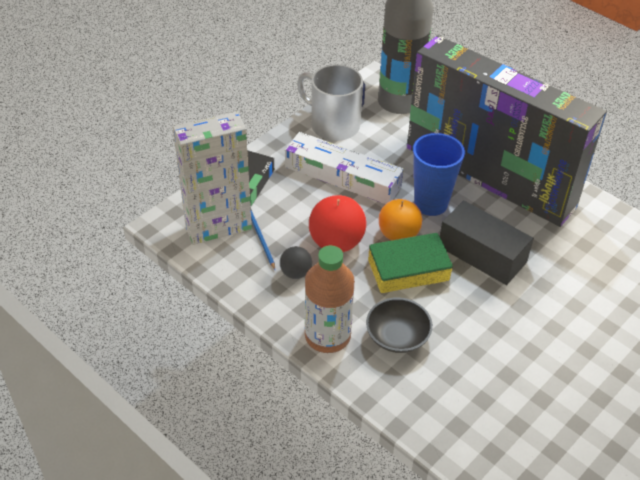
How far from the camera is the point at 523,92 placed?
1327 millimetres

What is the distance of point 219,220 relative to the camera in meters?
1.361

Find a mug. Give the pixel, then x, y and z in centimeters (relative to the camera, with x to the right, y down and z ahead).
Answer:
(334,109), at (2.3, -20.6, 148.9)

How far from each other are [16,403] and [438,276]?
2.181 ft

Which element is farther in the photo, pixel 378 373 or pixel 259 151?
pixel 259 151

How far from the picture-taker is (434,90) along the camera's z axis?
4.630 ft

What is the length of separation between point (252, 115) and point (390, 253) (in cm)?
138.5

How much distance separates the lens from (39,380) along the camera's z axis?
1.237 m

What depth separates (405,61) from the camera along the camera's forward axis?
1.505m

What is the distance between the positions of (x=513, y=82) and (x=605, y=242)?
0.276m

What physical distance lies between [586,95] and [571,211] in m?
1.403

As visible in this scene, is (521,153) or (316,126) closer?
(521,153)

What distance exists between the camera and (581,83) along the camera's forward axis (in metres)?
2.755

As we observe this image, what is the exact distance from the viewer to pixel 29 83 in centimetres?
271.3

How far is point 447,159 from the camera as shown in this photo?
1.406 meters

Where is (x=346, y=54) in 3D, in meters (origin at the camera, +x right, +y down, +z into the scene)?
(0.079, -0.556, 2.831)

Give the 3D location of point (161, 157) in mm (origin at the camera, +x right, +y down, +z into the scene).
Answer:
(-421, -219, 2511)

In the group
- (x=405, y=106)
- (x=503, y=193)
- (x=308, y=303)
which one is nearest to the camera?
(x=308, y=303)
